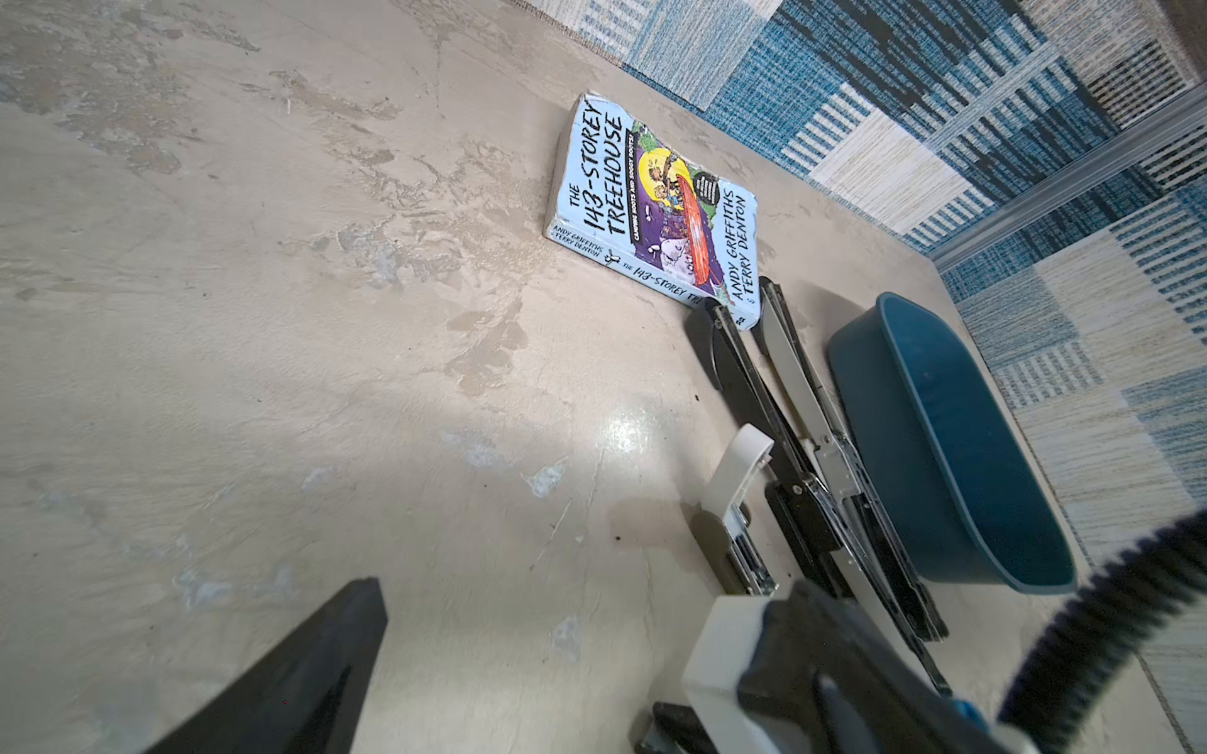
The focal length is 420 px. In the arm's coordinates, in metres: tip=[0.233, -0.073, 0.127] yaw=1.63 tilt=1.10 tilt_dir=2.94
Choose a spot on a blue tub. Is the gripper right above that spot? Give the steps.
Blue tub: at (894, 386)
Spot straight below the gripper: (449, 629)
Offset right in the picture ≈ 0.335 m
Offset up in the picture ≈ 0.168 m
Picture right, in the arm's axes = (cos(yaw), sin(yaw)) = (cos(1.63), sin(1.63)) = (-0.059, 0.998)
Picture up, in the arm's axes = (-sin(yaw), cos(yaw)) = (-0.998, -0.059)
Move = offset right · picture right + offset up · picture up = 0.335 · (-0.059, 0.998) + 0.168 · (-0.998, -0.059) = (-0.187, 0.324) m
Target = tip + move = (0.233, -0.073) + (-0.187, 0.324) = (0.046, 0.251) m
Distance to move = √((-0.187)² + 0.324²) = 0.374 m
Lined up (within 0.02 m)? 0.374 ≥ 0.02, so no
